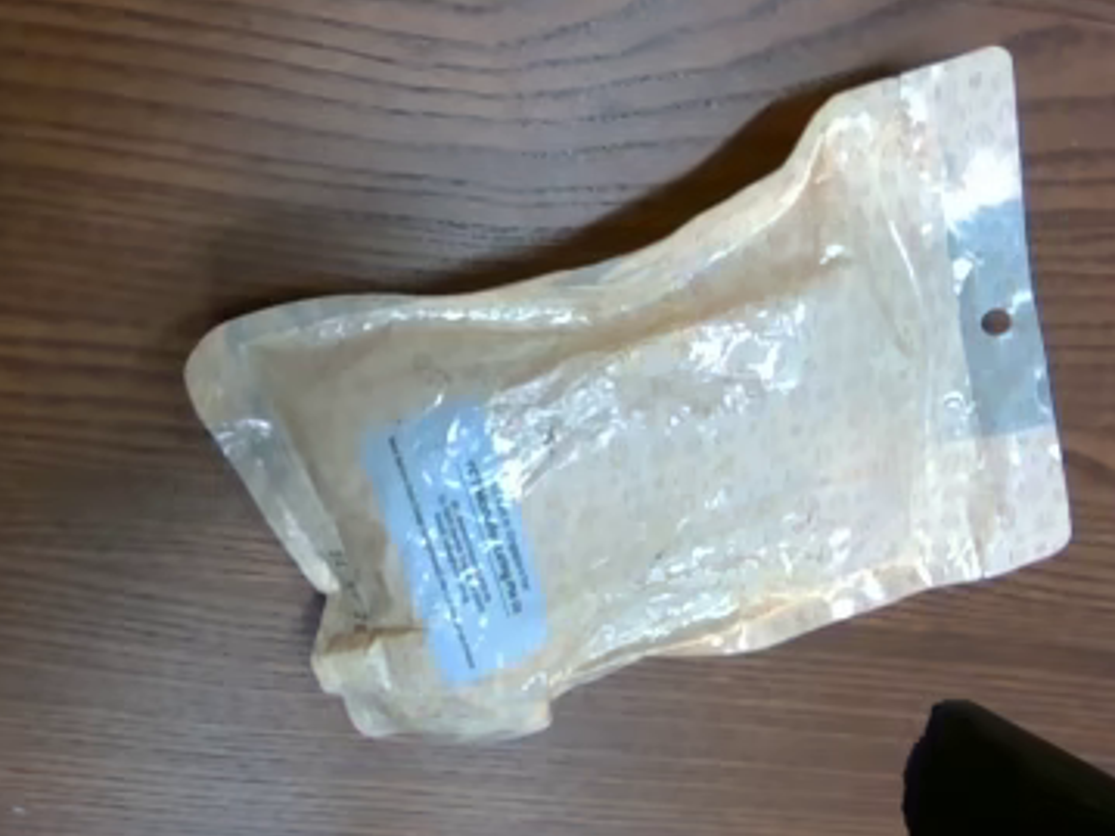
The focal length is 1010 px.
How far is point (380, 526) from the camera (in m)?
0.259
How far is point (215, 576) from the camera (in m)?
0.296
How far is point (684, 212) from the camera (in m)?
0.287
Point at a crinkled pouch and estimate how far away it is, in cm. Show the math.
Pixel: (666, 449)
Endpoints: (301, 565), (1028, 293)
Apparent size = √((1028 - 301)² + (565 - 293)²) = 776 px
Real size ≈ 22.0 cm
Distance from the camera = focal length × real size / apparent size = 1010 × 22.0 / 776 = 28.6 cm
